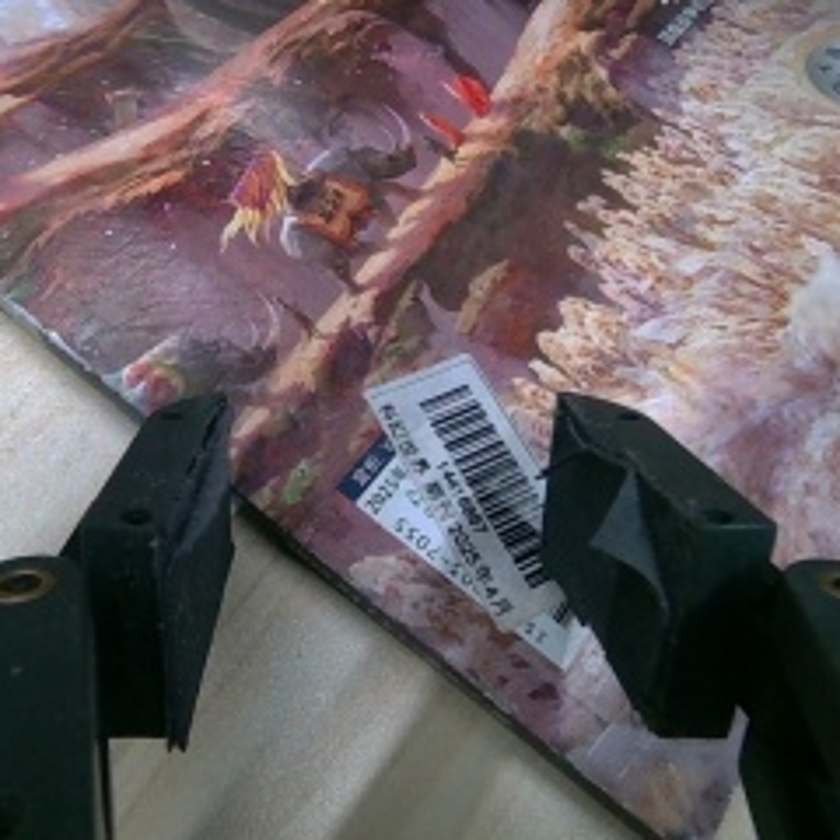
Within the camera frame, is the magazine situated up or down from the barcode sticker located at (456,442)?
Options: up | down
up
Does the barcode sticker span less than 3 cm in width?
Options: No | Yes
Yes
